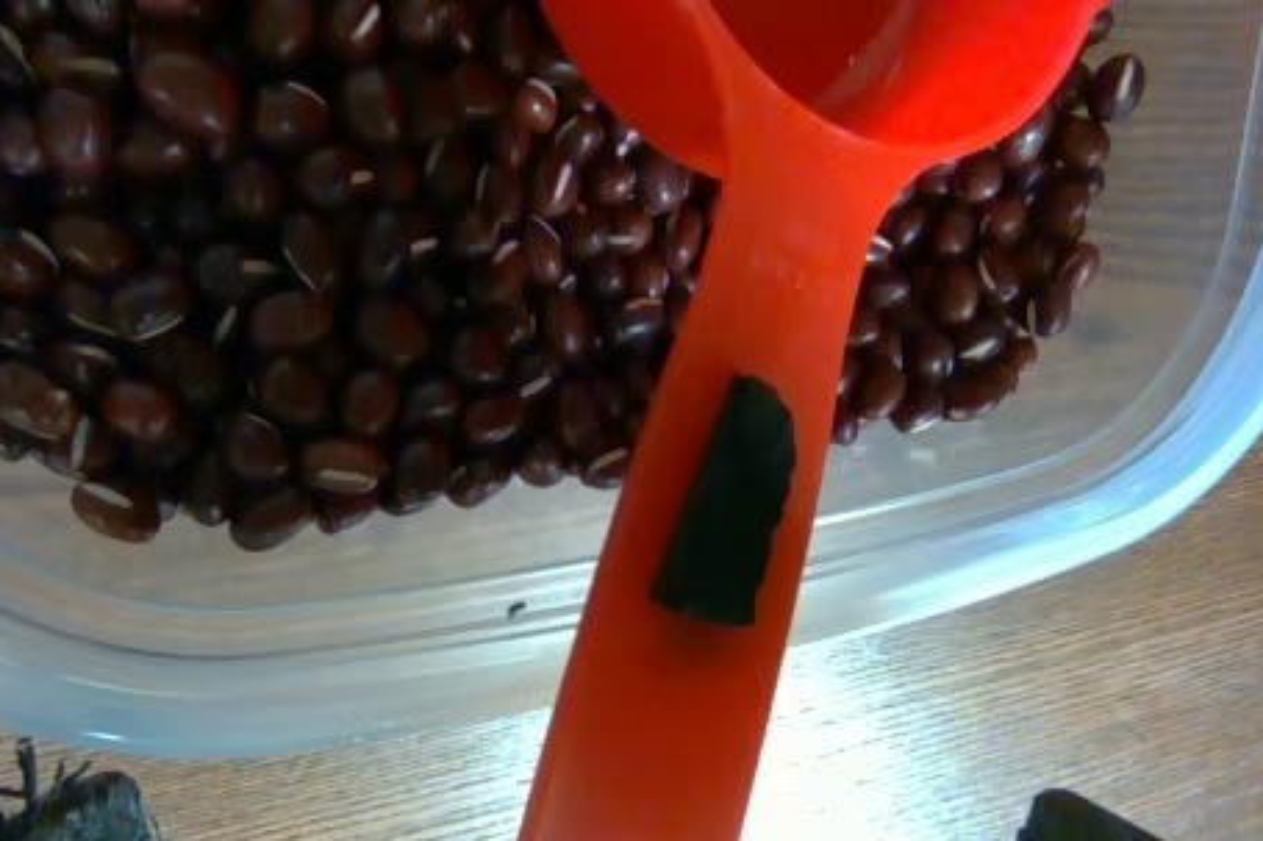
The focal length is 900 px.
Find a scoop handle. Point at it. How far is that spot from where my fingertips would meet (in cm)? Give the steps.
Where the fingertips would meet: pixel (590, 828), depth ≈ 9.5 cm
Scoop handle: pixel (664, 703), depth ≈ 6.9 cm
Ahead = object depth − fingertip depth = 6.9 − 9.5 = -2.6 cm
Right of the fingertips ≈ 0.6 cm
Down from the fingertips ≈ -1.9 cm
Distance = √(ahead² + right² + down²) = √((-2.6)² + 0.6² + (-1.9)²) = 3.3 cm
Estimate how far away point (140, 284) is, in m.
0.081
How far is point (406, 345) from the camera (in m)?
0.092
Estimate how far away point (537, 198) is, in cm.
9.6
